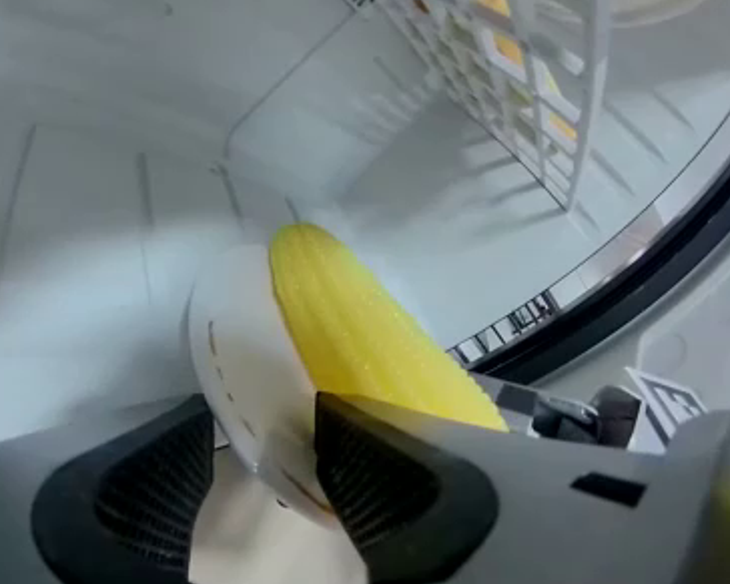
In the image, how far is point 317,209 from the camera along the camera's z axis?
0.272m

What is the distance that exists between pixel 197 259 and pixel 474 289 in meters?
0.226

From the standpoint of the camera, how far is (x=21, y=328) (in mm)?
54

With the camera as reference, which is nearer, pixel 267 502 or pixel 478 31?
pixel 478 31

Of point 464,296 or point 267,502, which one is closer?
point 267,502

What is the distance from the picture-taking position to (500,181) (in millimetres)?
257

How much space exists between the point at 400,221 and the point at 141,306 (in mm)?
252

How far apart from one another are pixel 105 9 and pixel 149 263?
5.69 inches

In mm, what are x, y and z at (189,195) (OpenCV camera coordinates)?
(-96, -53, 143)

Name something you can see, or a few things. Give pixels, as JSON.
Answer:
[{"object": "plate", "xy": [231, 372]}, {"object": "corn", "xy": [374, 330]}]

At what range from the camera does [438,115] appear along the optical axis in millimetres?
278

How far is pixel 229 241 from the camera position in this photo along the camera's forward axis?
15.3 centimetres

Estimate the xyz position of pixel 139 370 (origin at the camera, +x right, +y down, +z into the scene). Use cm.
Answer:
(-7.6, 3.1, 8.6)

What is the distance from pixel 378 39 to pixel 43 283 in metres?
0.268

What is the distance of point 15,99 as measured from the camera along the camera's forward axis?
0.063m

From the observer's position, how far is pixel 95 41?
8.4 cm

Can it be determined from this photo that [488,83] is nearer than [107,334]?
No

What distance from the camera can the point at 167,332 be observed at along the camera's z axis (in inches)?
3.98
